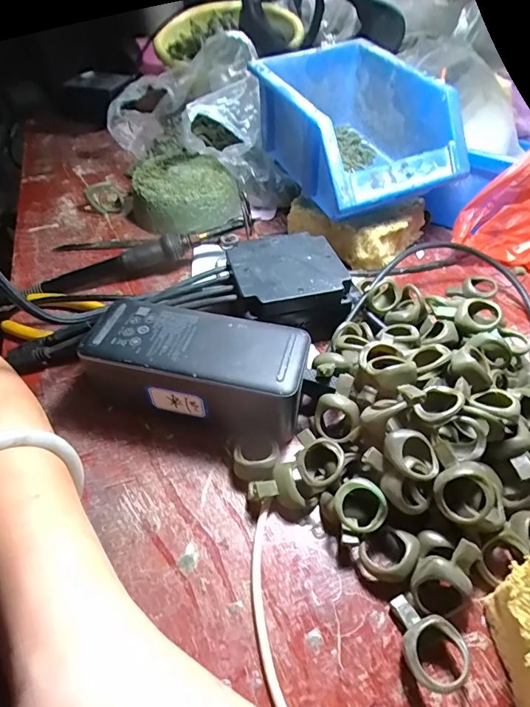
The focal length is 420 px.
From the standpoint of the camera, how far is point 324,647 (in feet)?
0.602

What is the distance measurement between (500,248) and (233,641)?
1.230 ft

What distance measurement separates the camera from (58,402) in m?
0.277

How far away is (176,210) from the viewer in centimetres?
40.9

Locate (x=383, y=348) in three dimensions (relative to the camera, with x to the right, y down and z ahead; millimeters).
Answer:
(67, -3, 239)

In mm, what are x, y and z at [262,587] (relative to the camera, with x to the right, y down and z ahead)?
(-1, 112, 200)

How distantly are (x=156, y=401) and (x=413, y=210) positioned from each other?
11.36 inches

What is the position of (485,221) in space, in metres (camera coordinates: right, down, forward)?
(0.198, -0.118, 0.376)

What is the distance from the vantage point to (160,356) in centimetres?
23.7

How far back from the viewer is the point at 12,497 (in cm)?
16.1

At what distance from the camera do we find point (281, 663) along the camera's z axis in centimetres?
18.0

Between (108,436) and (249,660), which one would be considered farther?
(108,436)

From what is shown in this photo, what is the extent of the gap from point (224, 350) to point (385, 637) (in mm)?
160

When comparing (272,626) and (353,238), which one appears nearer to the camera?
(272,626)

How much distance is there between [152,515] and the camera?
22.4 centimetres

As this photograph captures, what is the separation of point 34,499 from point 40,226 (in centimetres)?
35.6

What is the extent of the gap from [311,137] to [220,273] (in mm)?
134

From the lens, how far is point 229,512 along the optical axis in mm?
226

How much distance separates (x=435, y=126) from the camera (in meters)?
0.356

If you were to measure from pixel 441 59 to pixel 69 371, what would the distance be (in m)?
0.461

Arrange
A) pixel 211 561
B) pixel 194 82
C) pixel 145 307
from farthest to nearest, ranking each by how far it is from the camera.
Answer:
1. pixel 194 82
2. pixel 145 307
3. pixel 211 561

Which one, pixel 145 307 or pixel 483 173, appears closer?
pixel 145 307

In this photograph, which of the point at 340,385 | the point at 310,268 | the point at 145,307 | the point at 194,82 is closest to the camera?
the point at 340,385
